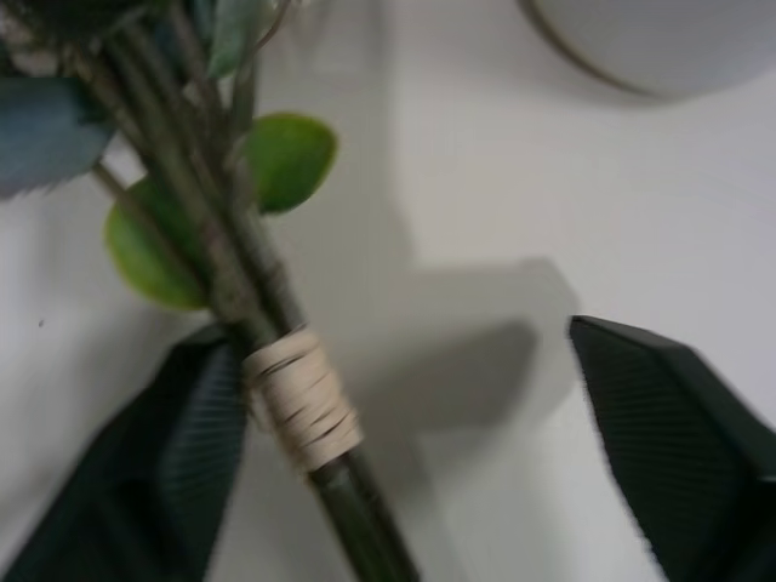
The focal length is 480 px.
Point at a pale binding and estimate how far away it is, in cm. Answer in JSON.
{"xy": [303, 399], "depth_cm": 8.3}
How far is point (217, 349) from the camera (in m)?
0.076
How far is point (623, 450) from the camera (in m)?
0.083
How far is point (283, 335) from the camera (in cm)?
8.1
